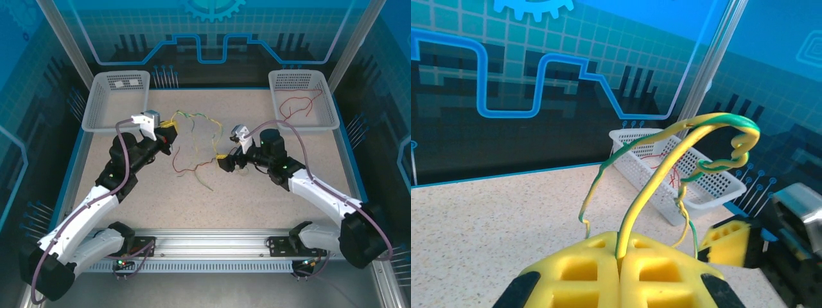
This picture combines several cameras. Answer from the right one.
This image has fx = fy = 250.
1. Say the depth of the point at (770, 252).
Roughly 268 mm.
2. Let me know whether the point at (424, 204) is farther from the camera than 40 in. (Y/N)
N
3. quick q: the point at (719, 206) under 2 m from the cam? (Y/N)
Y
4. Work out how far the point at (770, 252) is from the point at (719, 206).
Roughly 503 mm in a straight line.
